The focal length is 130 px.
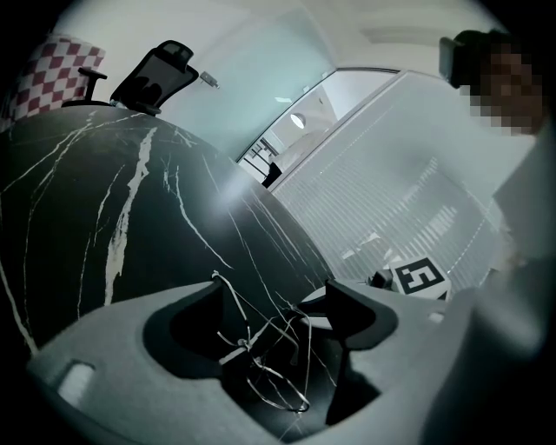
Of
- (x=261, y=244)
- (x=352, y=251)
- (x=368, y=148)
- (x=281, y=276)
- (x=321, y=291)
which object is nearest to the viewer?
(x=321, y=291)

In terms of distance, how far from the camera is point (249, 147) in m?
1.52

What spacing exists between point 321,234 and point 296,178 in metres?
0.41

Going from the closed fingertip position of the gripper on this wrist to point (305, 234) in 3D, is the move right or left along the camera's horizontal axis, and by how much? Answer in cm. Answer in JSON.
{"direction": "right", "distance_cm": 11.3}

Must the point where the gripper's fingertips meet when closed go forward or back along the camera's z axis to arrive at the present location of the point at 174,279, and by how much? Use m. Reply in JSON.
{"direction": "back", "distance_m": 0.021}

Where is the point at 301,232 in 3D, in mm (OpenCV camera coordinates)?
(101, 53, 536)

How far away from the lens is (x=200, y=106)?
961mm

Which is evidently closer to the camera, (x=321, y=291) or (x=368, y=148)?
(x=321, y=291)

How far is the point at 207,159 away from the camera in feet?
1.05

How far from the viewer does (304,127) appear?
294.1 cm

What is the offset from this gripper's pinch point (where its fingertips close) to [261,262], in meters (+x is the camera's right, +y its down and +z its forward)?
(-0.033, 0.014, 0.093)

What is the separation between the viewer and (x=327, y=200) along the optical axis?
65.9 cm

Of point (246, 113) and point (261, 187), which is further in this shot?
point (246, 113)

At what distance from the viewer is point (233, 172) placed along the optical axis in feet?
1.35

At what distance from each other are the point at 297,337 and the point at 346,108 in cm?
281.6

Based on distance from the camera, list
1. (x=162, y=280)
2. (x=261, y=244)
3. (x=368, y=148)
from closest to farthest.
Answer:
(x=162, y=280) → (x=261, y=244) → (x=368, y=148)

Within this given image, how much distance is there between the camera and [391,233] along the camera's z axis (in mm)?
445

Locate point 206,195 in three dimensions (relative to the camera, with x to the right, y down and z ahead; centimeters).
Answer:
(-12.4, -4.3, 21.0)

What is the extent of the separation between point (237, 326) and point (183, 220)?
13.1cm

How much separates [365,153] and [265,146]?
1.64 metres

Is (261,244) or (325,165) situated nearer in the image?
(261,244)

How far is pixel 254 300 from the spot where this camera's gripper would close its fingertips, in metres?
0.06

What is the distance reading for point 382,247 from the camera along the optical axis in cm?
45.2

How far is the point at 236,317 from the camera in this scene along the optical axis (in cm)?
10.7

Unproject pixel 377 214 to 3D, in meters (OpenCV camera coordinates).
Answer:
(0.441, -0.024, 0.498)

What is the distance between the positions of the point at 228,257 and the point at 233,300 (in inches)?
2.14

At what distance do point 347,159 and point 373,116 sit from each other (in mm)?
413
